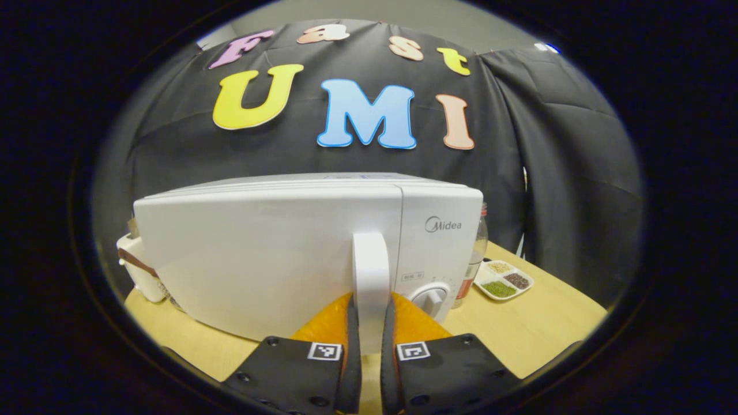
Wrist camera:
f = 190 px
Distance from camera to the surface at [439, 298]: does it exceed 80 millimeters? Return a boolean.
True
Distance from camera to the surface at [407, 261]: does it exceed 100 millimeters? Return a boolean.
True
Distance from camera to the surface at [489, 279]: does it exceed 200 millimeters? Return a boolean.
True
Distance from camera to the surface at [236, 230]: does it exceed 200 millimeters? Return a boolean.
False
Distance from camera to the surface at [334, 278]: does it exceed 58 millimeters? Return a boolean.
True
